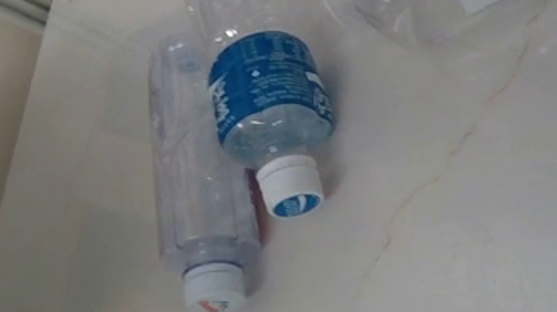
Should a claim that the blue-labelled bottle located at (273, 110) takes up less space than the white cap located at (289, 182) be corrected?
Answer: yes
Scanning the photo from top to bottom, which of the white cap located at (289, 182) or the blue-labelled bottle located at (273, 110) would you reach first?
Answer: the blue-labelled bottle
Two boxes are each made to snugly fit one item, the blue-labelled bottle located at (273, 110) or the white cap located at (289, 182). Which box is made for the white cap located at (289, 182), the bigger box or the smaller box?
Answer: the smaller box
